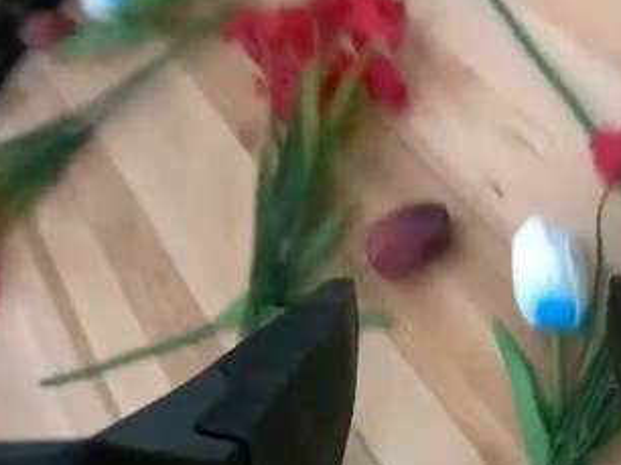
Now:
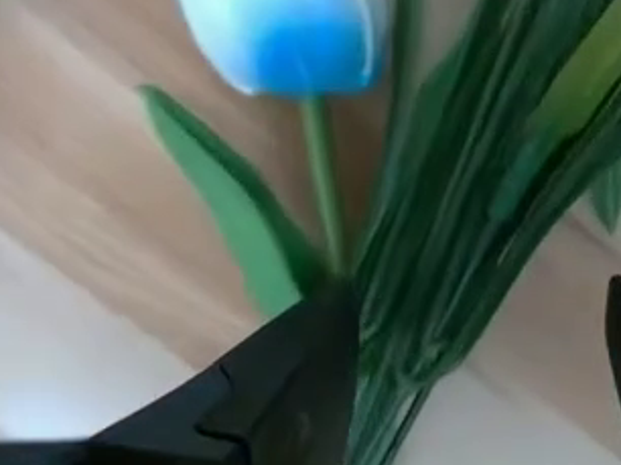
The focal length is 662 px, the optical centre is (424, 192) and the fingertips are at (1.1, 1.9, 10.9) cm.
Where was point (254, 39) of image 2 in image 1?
[536, 304]
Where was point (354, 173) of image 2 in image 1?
[568, 370]
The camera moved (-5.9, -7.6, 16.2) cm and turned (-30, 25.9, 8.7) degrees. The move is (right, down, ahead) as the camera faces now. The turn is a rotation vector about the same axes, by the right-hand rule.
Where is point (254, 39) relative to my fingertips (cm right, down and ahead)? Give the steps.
Same point in image 1: (536, 304)
Lens distortion: small
Without the rotation = (536, 304) rotated by (30, -25.9, -8.7) degrees = (210, -56)
Shift in y = -56 − 39 = -95 px
Pixels from centre = -56 − 192 = -248 px
Depth = (focal length × move down − pixels from centre × move ahead) / shift = (662 × (-7.6) − (-248) × 16.2) / (-95) = (-5031.2 − (-4017.6)) / (-95) = -1013.6 / (-95) = 10.7 cm
Right of the camera = (x − centre x) × depth / focal length = (254 − 424) × 10.7 / 662 = -2.7 cm
Down from the camera = (y − centre y) × depth / focal length = (39 − 192) × 10.7 / 662 = -2.5 cm
From the fingertips = (right, down, depth) − fingertips = (-2.7, -2.5, 10.7) − (1.1, 1.9, 10.9) = (-3.8, -4.4, -0.2) cm
Is that point where the fingertips would close? no
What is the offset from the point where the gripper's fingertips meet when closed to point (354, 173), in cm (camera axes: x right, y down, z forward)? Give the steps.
Same point in image 1: (568, 370)
Lens distortion: small
Without the rotation = (568, 370) rotated by (30, -25.9, -8.7) degrees = (255, 10)
Shift in y = 10 − 173 = -163 px
Pixels from centre = 10 − 192 = -182 px
Depth = (focal length × move down − pixels from centre × move ahead) / shift = (662 × (-7.6) − (-182) × 16.2) / (-163) = (-5031.2 − (-2948.4)) / (-163) = -2082.8 / (-163) = 12.8 cm
Right of the camera = (x − centre x) × depth / focal length = (354 − 424) × 12.8 / 662 = -1.4 cm
Down from the camera = (y − centre y) × depth / focal length = (173 − 192) × 12.8 / 662 = -0.4 cm
From the fingertips = (right, down, depth) − fingertips = (-1.4, -0.4, 12.8) − (1.1, 1.9, 10.9) = (-2.5, -2.3, 1.9) cm
Is that point where the fingertips would close? no
